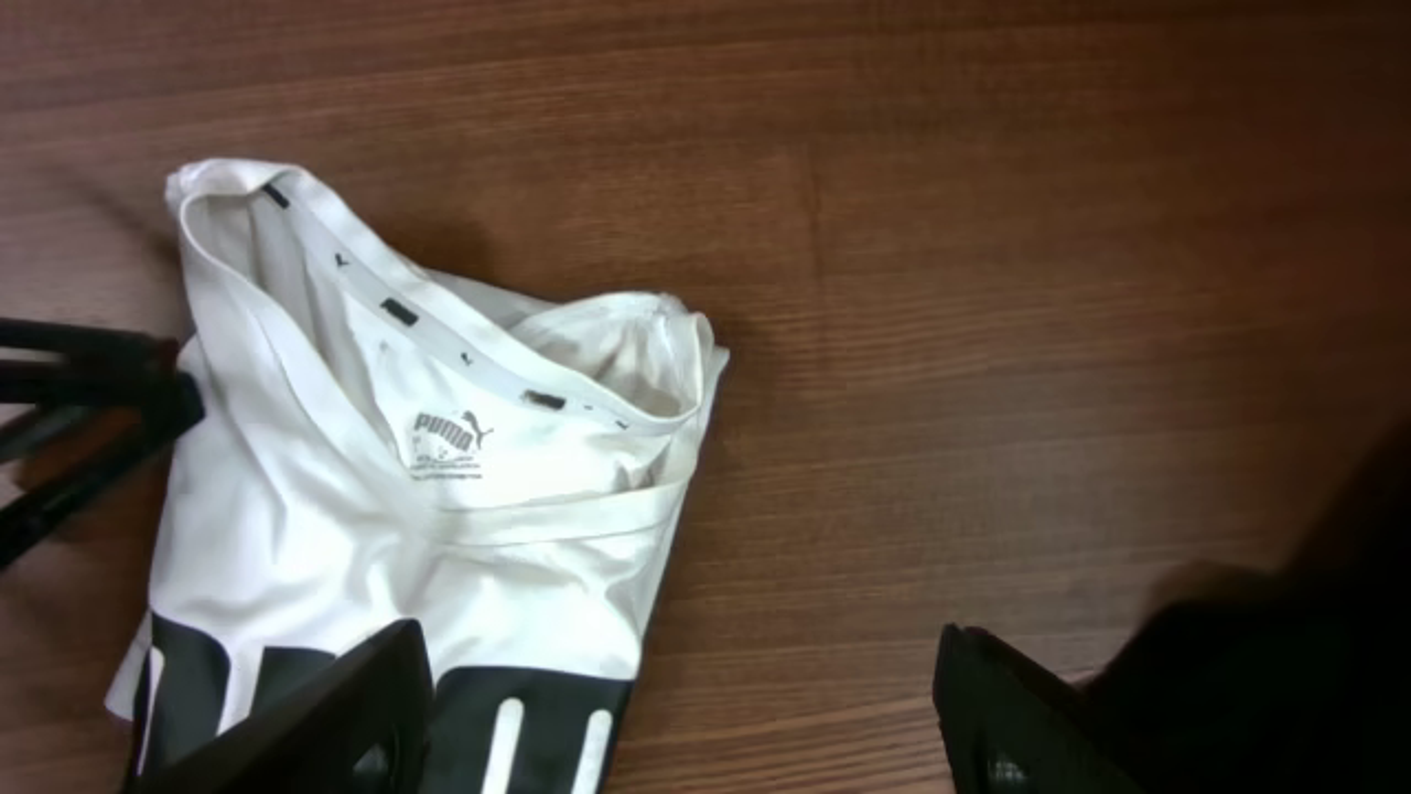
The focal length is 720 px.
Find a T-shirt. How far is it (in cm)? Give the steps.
Location: (433, 464)
Edge pixels: (173, 463), (675, 521)
Size in the image = sqrt((675 - 173)**2 + (521 - 463)**2) = 505 px
Actual size ~ 16.8 cm
Depth = focal length * actual size / size in the image = 720 * 16.8 / 505 = 24.0 cm
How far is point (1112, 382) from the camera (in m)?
0.284
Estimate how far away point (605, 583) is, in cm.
23.9
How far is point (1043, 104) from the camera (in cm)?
29.3
